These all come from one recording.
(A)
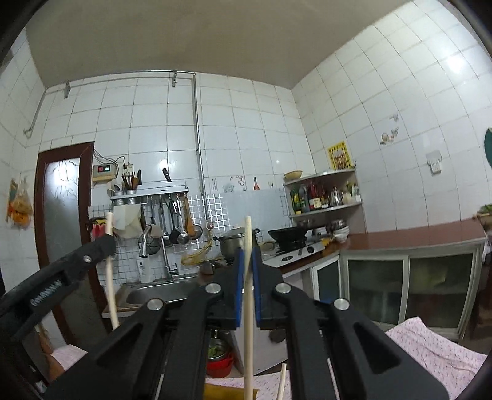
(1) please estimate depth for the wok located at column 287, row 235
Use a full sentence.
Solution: From where the picture was taken, the wok located at column 287, row 235 is about 1.35 metres away.
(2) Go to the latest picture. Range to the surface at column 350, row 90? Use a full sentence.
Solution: The camera is separated from the surface at column 350, row 90 by 1.49 metres.
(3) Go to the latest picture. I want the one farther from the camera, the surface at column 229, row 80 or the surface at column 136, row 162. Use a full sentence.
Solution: Between the surface at column 229, row 80 and the surface at column 136, row 162, the object deeper in the scene is the surface at column 229, row 80.
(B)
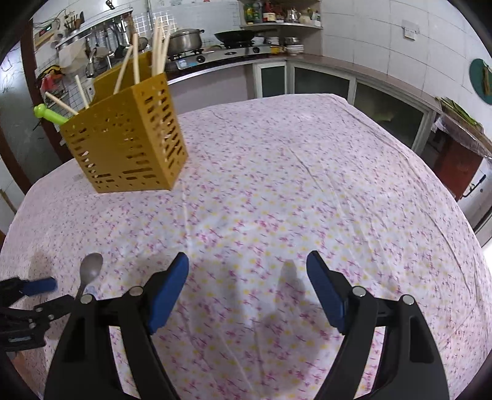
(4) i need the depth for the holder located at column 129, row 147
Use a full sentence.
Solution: The estimated depth of the holder located at column 129, row 147 from the camera is 0.18 metres.
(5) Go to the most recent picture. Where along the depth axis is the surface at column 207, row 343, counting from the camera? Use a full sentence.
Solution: The range from the camera to the surface at column 207, row 343 is 0.11 metres.
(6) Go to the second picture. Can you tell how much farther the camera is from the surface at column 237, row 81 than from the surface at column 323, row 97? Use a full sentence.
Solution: The distance from the camera to the surface at column 237, row 81 exceeds that to the surface at column 323, row 97 by 0.69 metres.
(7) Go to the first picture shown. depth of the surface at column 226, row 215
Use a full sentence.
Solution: Along the camera's viewing axis, the surface at column 226, row 215 is 1.55 metres out.
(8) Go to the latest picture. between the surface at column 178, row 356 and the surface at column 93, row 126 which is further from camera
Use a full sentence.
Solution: Given the surface at column 178, row 356 and the surface at column 93, row 126, the farther one from the lens is the surface at column 93, row 126.
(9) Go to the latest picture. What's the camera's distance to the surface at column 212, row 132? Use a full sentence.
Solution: The image puts the surface at column 212, row 132 at a depth of 0.30 metres.
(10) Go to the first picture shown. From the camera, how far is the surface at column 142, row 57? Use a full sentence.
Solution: From the lens, the surface at column 142, row 57 is about 1.21 metres away.
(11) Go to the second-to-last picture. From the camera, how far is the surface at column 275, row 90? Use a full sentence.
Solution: The distance from the camera to the surface at column 275, row 90 is 2.13 metres.
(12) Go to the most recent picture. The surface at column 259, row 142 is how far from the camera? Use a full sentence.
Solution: From where the picture was taken, the surface at column 259, row 142 is about 0.26 metres away.
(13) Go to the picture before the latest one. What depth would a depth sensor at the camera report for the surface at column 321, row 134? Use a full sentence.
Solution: The surface at column 321, row 134 has a depth from the camera of 1.97 metres.
